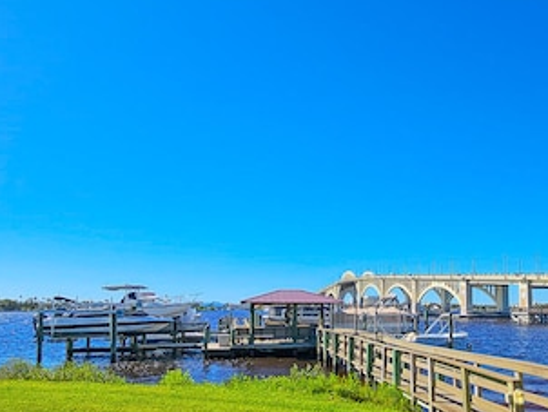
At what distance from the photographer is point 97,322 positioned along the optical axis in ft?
126

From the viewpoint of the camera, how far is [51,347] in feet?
164

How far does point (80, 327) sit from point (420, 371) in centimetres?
2991

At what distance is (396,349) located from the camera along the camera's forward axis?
14.4 meters

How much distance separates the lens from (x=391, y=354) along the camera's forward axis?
16365 millimetres

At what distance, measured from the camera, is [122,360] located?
3792 centimetres

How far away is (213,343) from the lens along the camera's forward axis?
37003 millimetres

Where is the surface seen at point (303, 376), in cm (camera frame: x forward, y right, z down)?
(1520, 85, 463)

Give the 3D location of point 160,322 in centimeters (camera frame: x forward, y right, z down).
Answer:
(3929, -709, 785)

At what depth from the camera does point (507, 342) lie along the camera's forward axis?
48.5 metres

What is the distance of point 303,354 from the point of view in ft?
117

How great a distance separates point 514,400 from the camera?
774 cm

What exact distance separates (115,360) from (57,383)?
23498 millimetres

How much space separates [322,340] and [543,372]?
24.4 meters

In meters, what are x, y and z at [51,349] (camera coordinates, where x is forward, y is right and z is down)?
(48.49, -16.89, 11.62)

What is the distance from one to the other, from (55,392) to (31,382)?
134 inches
